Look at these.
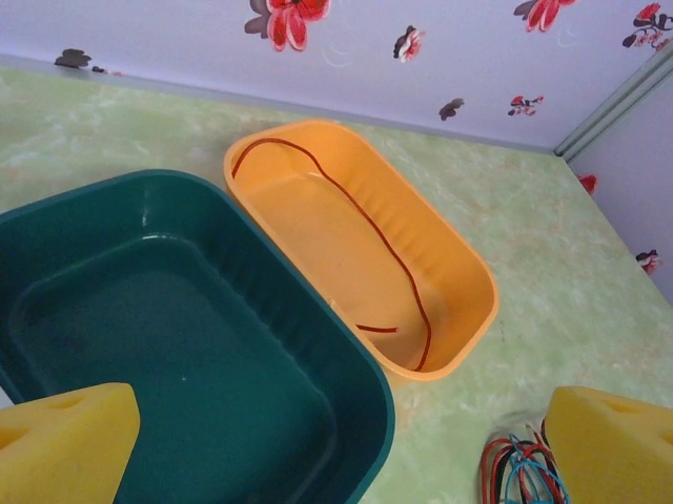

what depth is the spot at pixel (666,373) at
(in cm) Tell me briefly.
Estimated at 50.4 centimetres.

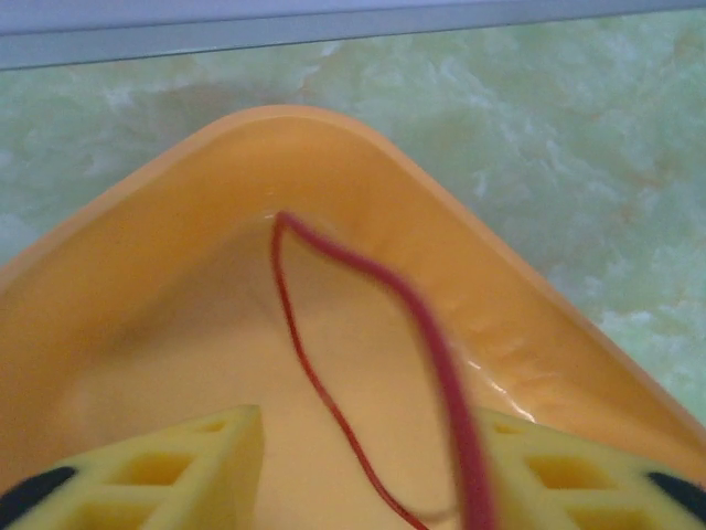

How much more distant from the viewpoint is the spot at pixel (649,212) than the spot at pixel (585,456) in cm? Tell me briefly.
About 20.9 centimetres further away.

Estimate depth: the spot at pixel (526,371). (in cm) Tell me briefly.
Roughly 19.4 centimetres.

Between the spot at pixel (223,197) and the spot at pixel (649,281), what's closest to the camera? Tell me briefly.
The spot at pixel (223,197), I think.

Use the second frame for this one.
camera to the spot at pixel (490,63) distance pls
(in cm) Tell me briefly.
Looks like 28.9 centimetres.

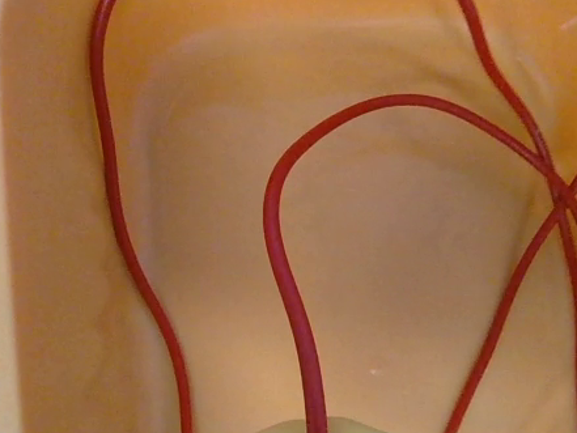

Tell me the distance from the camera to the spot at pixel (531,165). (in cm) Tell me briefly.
Close to 16.3 centimetres.

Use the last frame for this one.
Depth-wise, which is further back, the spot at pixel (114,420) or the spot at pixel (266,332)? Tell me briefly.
The spot at pixel (266,332), I'd say.

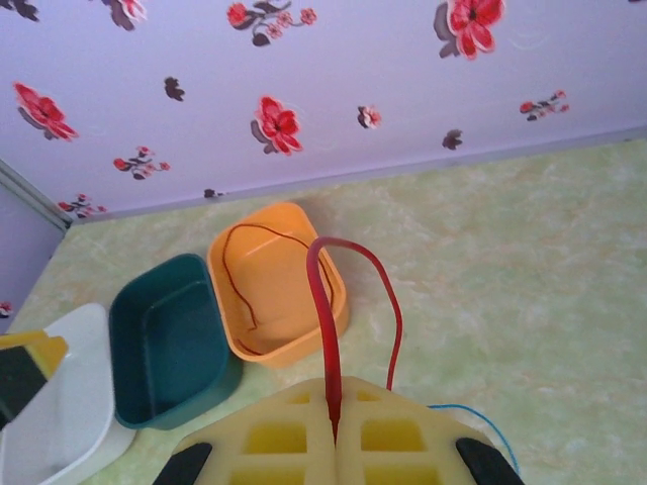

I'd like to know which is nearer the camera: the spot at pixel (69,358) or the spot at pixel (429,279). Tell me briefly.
Looks like the spot at pixel (429,279).

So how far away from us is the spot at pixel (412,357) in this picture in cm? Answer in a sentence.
It's about 48.2 centimetres away.

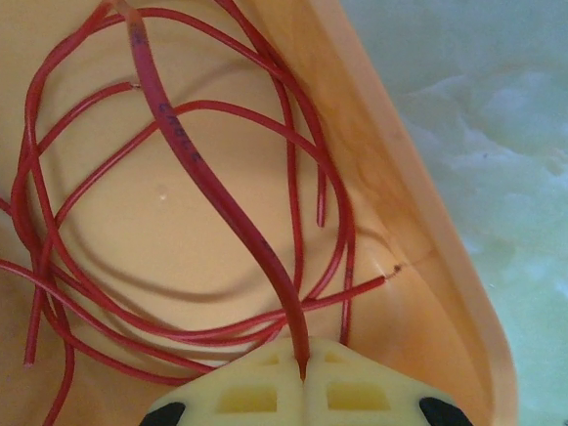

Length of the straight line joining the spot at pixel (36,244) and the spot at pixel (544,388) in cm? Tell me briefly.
~21.5 centimetres

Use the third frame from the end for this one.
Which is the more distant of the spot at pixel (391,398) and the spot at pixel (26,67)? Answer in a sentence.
My answer is the spot at pixel (391,398).

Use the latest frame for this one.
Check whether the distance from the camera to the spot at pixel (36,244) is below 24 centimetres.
yes

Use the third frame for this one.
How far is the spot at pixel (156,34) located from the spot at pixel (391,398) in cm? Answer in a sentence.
I get 12.5 centimetres.

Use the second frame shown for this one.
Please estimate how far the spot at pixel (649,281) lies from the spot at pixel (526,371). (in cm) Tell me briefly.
Best guess: 12.5 centimetres.

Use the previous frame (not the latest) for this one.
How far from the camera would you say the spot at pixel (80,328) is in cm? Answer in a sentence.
Its depth is about 62.8 centimetres.

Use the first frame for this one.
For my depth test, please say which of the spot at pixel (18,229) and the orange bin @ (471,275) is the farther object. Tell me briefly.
Probably the orange bin @ (471,275).

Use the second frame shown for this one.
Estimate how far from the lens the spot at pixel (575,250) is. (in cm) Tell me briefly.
Looks like 25.3 centimetres.

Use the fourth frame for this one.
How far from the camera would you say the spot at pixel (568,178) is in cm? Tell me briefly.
About 56.8 centimetres from the camera.

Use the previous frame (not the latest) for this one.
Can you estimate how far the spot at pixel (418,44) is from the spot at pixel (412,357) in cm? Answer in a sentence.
The distance is about 41.9 centimetres.

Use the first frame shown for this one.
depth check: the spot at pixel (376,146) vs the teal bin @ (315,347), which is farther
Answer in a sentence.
That would be the spot at pixel (376,146).

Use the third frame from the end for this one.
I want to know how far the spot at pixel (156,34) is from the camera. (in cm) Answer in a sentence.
It's about 14.4 centimetres away.

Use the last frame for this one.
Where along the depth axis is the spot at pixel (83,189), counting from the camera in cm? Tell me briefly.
Maybe 15.9 centimetres.

